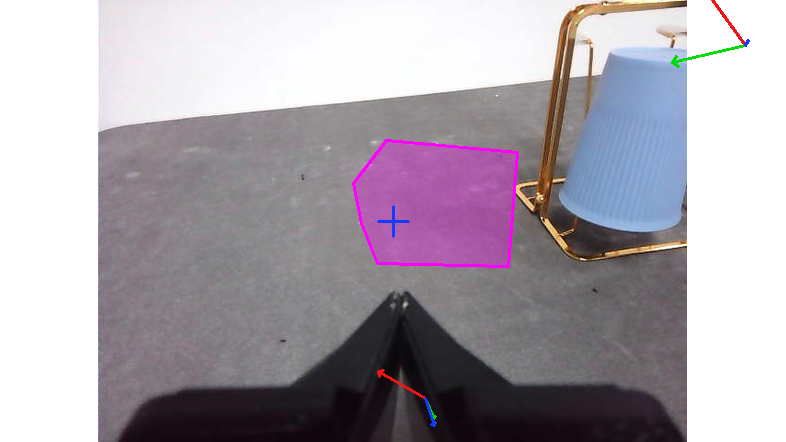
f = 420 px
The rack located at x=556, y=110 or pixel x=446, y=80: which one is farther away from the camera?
My answer is pixel x=446, y=80.
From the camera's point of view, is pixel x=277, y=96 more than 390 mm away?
Yes.
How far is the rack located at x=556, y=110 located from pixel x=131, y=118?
Estimated: 637 mm.
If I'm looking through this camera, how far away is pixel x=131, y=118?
I'd say 657 mm.
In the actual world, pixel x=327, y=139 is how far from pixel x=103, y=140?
roughly 334 mm
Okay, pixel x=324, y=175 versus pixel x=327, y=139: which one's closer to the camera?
That's pixel x=324, y=175.
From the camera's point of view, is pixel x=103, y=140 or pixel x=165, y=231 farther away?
Pixel x=103, y=140, by depth.
